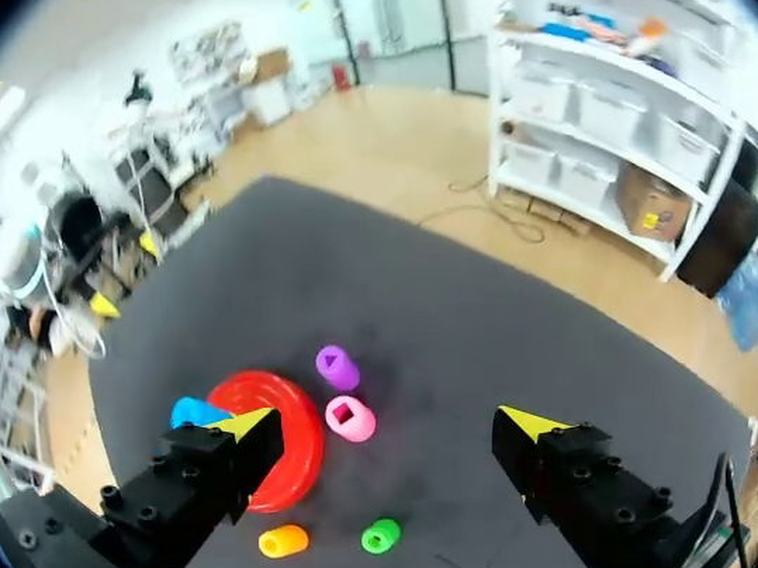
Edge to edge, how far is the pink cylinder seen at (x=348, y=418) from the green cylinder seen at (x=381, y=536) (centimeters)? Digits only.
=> 8.2
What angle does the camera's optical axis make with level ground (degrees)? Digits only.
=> 51
